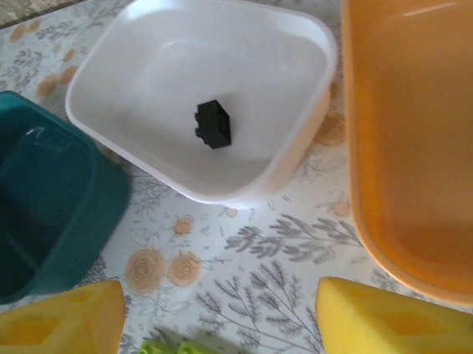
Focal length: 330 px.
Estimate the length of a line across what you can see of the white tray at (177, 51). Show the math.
Physical size ≈ 16.2 cm
Edges: (152, 175), (257, 4)
Size in pixels = √((257 − 152)² + (175 − 4)²) = 201 px
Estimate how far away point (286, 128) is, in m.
0.286
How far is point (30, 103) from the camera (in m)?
0.349
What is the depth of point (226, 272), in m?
0.266
